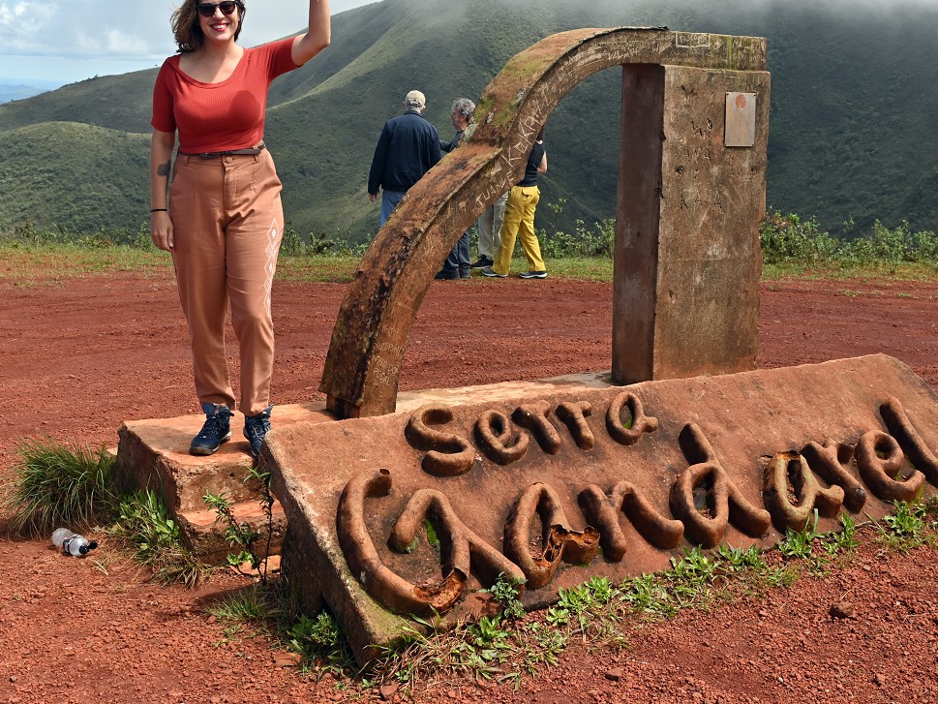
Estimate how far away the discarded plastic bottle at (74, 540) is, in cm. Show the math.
Edges: (53, 531), (95, 549)
Actual size ≈ 16.8 cm
Size in the image = √((95 - 53)² + (549 - 531)²) = 46 px
Focal length ≈ 1050 px
Depth = focal length · actual size / size in the image = 1050 · 16.8 / 46 = 383.5 cm
